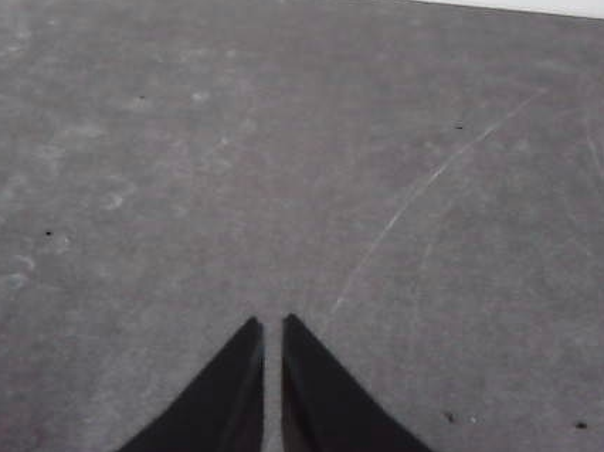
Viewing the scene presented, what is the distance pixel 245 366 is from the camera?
0.101m

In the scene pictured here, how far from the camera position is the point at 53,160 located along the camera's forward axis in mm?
365

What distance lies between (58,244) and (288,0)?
1.399 feet

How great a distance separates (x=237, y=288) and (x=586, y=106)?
35.6 cm

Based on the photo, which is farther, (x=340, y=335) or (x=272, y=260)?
(x=272, y=260)

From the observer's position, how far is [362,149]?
0.422 meters

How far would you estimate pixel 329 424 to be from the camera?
0.085 m

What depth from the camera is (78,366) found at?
0.255m

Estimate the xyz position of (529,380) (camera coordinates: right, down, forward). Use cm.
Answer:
(9.6, 6.5, 28.3)

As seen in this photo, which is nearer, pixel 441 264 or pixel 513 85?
pixel 441 264

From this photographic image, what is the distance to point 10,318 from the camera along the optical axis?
10.59 inches

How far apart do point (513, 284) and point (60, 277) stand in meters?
0.222

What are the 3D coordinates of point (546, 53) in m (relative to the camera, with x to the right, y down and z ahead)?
(0.229, -0.163, 0.606)

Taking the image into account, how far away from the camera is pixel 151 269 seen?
0.305 metres

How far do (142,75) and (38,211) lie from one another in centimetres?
17.8

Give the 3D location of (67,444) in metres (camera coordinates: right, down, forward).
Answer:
(-0.083, 0.077, 0.228)

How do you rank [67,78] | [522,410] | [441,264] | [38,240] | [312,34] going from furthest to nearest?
[312,34]
[67,78]
[441,264]
[38,240]
[522,410]

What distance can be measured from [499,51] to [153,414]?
486 mm

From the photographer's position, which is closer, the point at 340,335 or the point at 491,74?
the point at 340,335

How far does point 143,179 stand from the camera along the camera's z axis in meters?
0.363

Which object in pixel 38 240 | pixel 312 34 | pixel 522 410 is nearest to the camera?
pixel 522 410

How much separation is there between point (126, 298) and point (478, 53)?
0.430 m

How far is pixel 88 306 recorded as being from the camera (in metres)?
0.281
